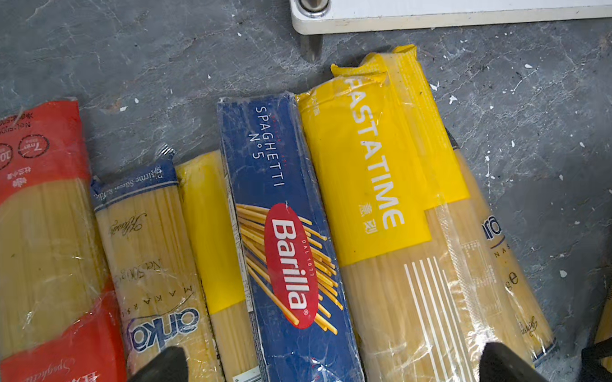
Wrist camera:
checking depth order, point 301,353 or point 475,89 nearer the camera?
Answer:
point 301,353
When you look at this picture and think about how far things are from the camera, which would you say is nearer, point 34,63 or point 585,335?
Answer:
point 585,335
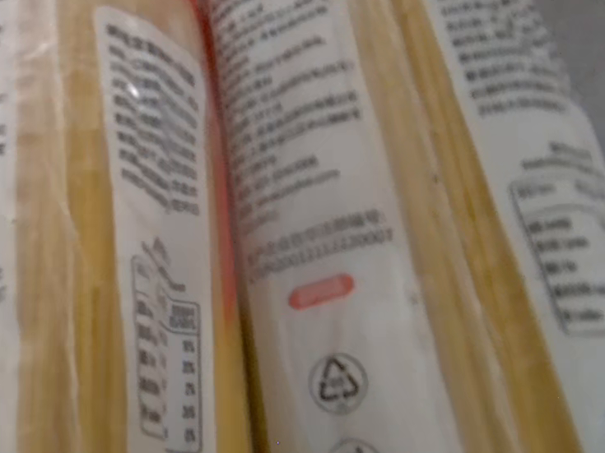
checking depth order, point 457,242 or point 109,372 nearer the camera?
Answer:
point 109,372
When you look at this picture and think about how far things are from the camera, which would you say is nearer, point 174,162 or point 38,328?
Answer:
point 38,328
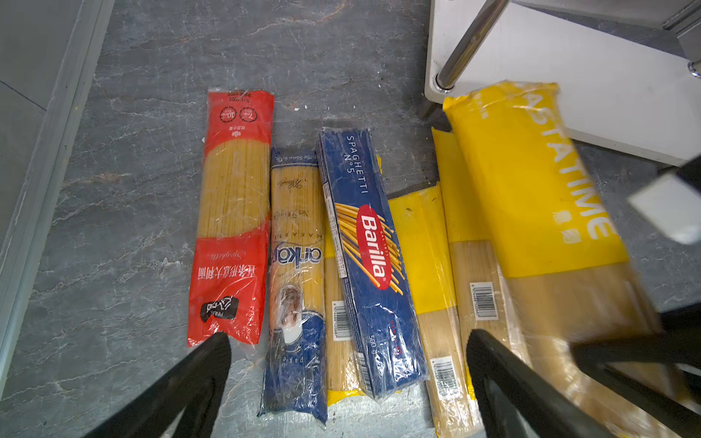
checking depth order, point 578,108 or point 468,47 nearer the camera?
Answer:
point 468,47
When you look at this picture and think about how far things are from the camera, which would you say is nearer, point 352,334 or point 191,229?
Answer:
point 352,334
